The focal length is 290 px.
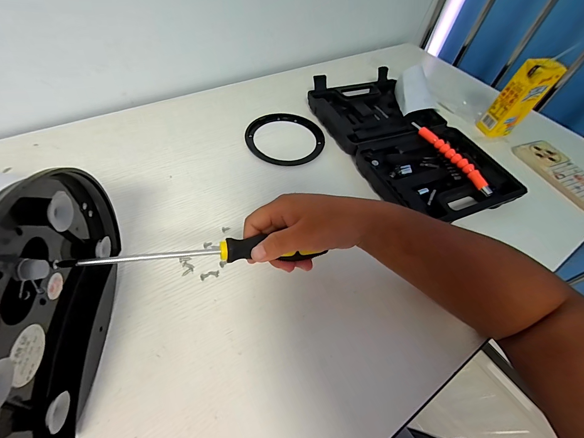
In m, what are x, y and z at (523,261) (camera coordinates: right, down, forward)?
(0.225, 0.042, 0.281)

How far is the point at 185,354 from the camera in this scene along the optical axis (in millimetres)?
282

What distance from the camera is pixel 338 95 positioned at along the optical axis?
556 mm

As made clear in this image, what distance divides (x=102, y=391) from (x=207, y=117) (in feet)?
1.402

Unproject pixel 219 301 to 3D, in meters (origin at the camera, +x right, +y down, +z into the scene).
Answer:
(-0.080, 0.091, 0.316)

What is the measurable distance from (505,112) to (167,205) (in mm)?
604

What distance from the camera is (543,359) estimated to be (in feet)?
0.801

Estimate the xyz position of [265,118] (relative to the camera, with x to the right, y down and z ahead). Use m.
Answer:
(-0.049, -0.183, 0.522)

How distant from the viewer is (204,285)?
1.067 ft

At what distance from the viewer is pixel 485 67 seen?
0.861 metres

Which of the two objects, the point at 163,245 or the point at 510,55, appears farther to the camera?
the point at 510,55

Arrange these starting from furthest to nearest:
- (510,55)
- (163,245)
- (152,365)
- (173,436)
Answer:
(510,55) → (163,245) → (152,365) → (173,436)

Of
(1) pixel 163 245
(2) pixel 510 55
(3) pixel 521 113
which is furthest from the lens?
(2) pixel 510 55

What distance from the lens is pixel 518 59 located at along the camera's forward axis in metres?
0.702

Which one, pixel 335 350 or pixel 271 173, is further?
pixel 271 173

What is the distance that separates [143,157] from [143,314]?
251mm

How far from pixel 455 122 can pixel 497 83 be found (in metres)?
0.303

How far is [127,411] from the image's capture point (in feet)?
0.826

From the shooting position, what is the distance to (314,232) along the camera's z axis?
242 mm

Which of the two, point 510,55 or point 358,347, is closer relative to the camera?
point 358,347

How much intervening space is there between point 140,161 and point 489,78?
92.9 cm

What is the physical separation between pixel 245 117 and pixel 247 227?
31.3cm

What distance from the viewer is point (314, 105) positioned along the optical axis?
52.9 centimetres
